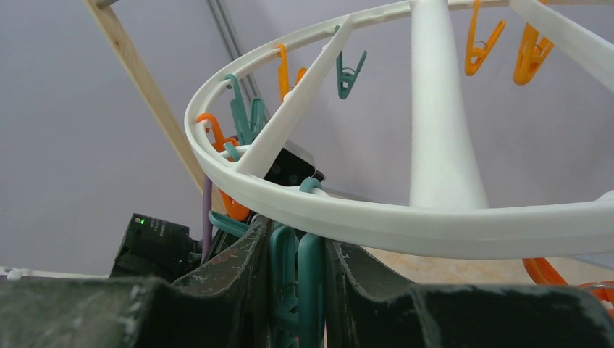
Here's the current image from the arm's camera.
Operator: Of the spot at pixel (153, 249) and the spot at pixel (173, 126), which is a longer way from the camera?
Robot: The spot at pixel (173, 126).
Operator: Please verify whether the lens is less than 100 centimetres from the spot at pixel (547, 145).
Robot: Yes.
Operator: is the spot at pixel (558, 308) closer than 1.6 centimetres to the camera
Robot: No.
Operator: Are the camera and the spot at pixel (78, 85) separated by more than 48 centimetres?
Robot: Yes.
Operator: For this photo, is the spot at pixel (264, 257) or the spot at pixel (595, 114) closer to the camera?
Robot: The spot at pixel (264, 257).
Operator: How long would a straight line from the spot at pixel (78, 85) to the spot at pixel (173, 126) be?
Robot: Approx. 30.0 centimetres.
